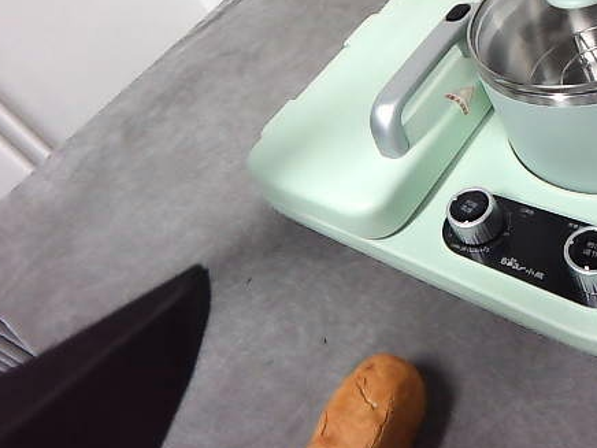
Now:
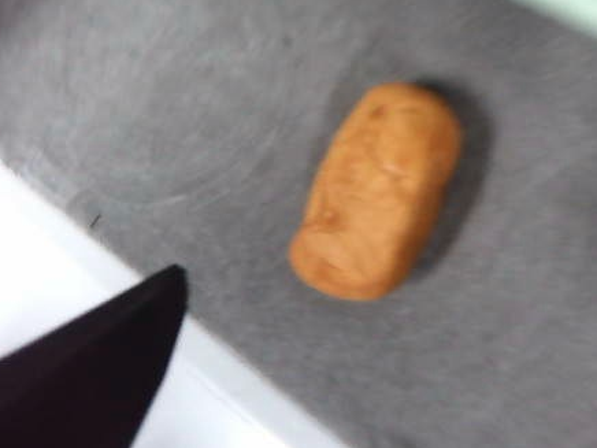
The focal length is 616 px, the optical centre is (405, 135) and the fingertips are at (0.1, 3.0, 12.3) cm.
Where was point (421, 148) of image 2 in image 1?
[393, 388]
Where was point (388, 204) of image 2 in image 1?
[366, 425]
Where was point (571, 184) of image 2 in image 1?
[501, 434]
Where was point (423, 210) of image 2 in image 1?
[391, 434]
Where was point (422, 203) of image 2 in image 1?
[390, 426]
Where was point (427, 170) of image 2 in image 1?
[396, 404]
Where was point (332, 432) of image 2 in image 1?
out of view
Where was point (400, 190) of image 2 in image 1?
[376, 415]
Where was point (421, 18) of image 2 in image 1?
[412, 322]
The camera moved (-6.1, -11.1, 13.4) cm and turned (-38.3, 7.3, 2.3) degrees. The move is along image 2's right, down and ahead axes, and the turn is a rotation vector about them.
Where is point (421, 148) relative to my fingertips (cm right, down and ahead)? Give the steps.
In image 1: (393, 388)
Lens distortion: small
Corrected for the turn = (393, 388) rotated by (38.3, -7.3, -2.3) degrees = (314, -39)
Parallax in y = -39 - 148 = -187 px
Pixels from centre = -39 - 135 = -174 px
Depth = (focal length × move down - pixels from centre × move ahead) / parallax = (616 × (-11.1) - (-174) × 13.4) / (-187) = (-6837.6 - (-2331.6)) / (-187) = -4506 / (-187) = 24.1 cm
Right of the camera = (x - centre x) × depth / focal length = (421 - 405) × 24.1 / 616 = 0.6 cm
Down from the camera = (y - centre y) × depth / focal length = (148 - 135) × 24.1 / 616 = 0.5 cm
From the fingertips = (right, down, depth) - fingertips = (0.6, 0.5, 24.1) - (0.1, 3.0, 12.3) = (0.5, -2.5, 11.8) cm
Between the fingers? no
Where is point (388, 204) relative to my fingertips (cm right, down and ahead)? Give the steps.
In image 1: (366, 425)
Lens distortion: small
Corrected for the turn = (366, 425) rotated by (38.3, -7.3, -2.3) degrees = (292, -5)
Parallax in y = -5 - 204 = -209 px
Pixels from centre = -5 - 135 = -140 px
Depth = (focal length × move down - pixels from centre × move ahead) / parallax = (616 × (-11.1) - (-140) × 13.4) / (-209) = (-6837.6 - (-1876)) / (-209) = -4961.6 / (-209) = 23.7 cm
Right of the camera = (x - centre x) × depth / focal length = (388 - 405) × 23.7 / 616 = -0.7 cm
Down from the camera = (y - centre y) × depth / focal length = (204 - 135) × 23.7 / 616 = 2.7 cm
From the fingertips = (right, down, depth) - fingertips = (-0.7, 2.7, 23.7) - (0.1, 3.0, 12.3) = (-0.8, -0.3, 11.4) cm
Between the fingers? no
